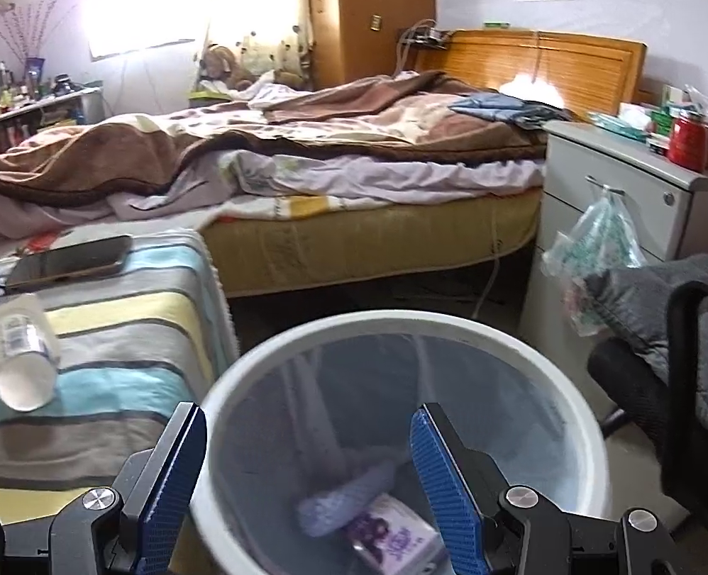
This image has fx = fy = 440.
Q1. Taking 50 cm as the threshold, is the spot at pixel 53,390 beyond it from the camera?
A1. no

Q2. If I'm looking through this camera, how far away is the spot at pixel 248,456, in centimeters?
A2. 26.5

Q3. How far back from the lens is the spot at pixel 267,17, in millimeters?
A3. 2429

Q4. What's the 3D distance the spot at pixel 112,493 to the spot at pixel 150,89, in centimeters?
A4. 303.9

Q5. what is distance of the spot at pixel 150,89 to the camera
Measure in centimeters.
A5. 246.3

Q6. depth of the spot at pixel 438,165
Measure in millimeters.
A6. 955

